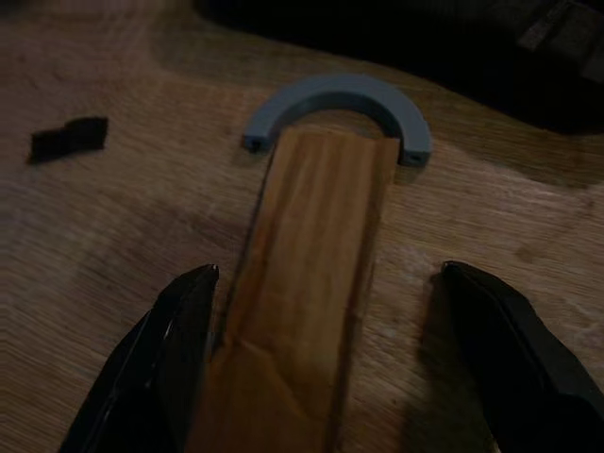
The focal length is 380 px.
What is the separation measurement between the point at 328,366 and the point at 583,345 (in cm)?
6.7

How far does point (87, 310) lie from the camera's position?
11.6 centimetres

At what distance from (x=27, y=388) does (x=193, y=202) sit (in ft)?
0.228

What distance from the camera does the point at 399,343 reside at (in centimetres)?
10.3

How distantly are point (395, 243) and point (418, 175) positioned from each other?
0.086 feet

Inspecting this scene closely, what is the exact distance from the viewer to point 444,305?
10.5cm

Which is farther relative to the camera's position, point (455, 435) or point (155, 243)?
point (155, 243)

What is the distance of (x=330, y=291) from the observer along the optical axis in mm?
97

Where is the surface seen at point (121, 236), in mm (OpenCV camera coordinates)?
(-59, 5, 126)

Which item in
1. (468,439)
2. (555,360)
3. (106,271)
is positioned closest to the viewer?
(555,360)

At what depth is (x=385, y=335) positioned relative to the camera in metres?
0.102

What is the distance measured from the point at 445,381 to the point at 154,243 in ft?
0.309

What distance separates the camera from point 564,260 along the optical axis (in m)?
0.109

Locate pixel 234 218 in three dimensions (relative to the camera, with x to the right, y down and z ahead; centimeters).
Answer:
(-2.2, -0.1, 12.4)

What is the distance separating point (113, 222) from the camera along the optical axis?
5.07 inches

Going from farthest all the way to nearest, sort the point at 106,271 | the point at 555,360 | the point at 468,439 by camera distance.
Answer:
the point at 106,271 > the point at 468,439 > the point at 555,360

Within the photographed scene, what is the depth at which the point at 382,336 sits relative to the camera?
0.332 feet

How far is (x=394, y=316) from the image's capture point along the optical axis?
0.105 metres

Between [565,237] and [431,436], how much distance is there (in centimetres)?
6.8

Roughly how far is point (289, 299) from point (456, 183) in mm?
64

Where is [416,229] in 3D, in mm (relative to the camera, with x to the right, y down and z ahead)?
(33, 3, 112)

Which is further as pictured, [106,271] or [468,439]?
[106,271]

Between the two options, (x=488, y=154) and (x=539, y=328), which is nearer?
(x=539, y=328)
